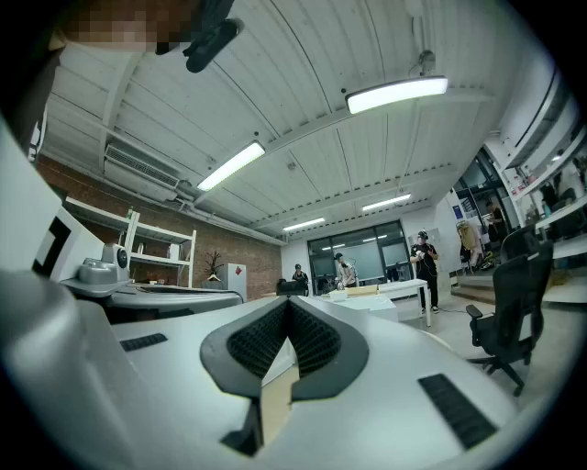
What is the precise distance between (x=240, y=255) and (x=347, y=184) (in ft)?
10.945

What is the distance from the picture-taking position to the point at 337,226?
16.182 ft

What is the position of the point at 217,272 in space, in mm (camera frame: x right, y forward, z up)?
(-1557, 2709, -901)

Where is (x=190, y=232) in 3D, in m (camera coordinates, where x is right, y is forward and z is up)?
(-2.216, 2.682, -0.057)

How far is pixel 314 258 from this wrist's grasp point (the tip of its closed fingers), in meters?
5.345

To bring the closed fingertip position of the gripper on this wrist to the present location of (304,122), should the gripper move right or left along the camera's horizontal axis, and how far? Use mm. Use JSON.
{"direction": "right", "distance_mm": 179}

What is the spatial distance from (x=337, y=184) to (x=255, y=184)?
1.695 metres

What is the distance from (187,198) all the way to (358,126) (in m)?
3.223

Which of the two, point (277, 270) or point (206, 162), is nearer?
point (206, 162)

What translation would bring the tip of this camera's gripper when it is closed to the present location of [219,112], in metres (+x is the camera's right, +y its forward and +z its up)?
(-0.831, 1.132, 1.447)

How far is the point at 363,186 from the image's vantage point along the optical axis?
2885 mm

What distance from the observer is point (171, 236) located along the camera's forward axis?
186.3 centimetres

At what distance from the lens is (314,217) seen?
14.127ft

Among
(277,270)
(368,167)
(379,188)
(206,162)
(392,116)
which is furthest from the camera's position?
(277,270)

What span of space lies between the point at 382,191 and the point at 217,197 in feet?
12.044

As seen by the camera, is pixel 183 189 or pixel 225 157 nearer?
pixel 225 157

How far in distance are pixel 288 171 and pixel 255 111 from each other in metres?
1.167

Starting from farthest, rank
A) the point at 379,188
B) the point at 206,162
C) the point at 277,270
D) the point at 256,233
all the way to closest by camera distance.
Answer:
1. the point at 277,270
2. the point at 256,233
3. the point at 379,188
4. the point at 206,162

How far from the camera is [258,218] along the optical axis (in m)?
4.037

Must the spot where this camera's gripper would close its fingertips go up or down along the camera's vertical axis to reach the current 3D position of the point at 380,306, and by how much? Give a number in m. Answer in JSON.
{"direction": "down", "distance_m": 0.242}

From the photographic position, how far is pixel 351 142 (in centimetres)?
179.7

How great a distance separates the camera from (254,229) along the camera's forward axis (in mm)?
4237

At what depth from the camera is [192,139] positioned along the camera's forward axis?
147.3cm

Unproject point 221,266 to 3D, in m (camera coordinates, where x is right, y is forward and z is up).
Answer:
(-1.468, 2.725, -0.778)

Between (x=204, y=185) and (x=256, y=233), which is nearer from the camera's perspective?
(x=204, y=185)

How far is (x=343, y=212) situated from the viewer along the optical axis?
4.113 metres

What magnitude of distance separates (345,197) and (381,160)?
1.158 metres
